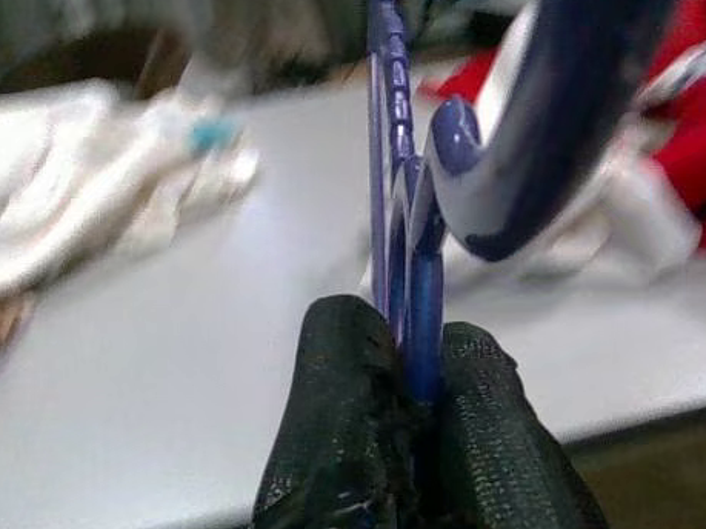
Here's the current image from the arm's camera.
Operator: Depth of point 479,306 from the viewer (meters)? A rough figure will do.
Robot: 0.34 m
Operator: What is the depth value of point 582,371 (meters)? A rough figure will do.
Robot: 0.29 m
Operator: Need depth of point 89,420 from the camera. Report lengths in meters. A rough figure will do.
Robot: 0.31 m
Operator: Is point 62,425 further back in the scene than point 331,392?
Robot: yes
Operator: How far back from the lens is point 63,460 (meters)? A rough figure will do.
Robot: 0.28 m
